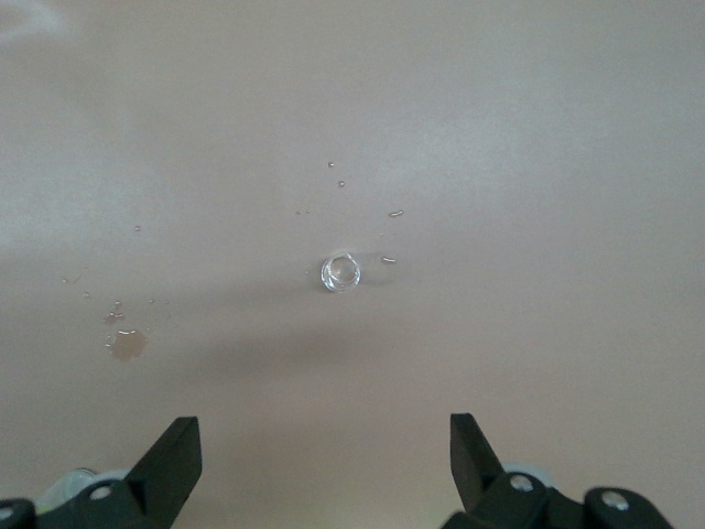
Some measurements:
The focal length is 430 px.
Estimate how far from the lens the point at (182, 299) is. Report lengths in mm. Looks like 637 mm.
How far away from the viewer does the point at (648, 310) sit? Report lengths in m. It's roughly 0.604 m from the lens.
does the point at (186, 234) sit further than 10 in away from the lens yep
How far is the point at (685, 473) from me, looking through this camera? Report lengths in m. It's roughly 0.633 m from the lens.
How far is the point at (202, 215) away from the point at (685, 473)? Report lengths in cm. 81.4 cm
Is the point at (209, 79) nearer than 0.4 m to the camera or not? nope
